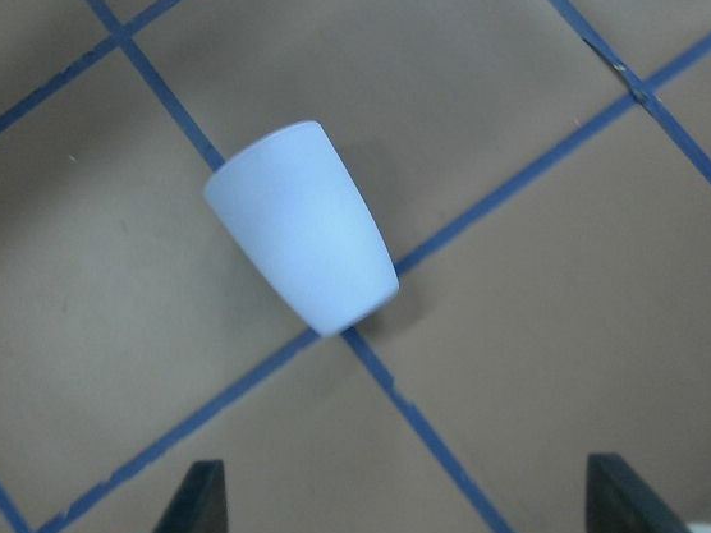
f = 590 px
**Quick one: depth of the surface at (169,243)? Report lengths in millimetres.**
383 millimeters.

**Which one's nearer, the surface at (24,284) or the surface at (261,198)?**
The surface at (261,198).

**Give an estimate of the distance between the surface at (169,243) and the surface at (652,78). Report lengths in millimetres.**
326 millimeters.

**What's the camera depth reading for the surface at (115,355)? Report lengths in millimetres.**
379 millimeters.

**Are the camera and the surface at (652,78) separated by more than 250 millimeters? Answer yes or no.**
Yes.

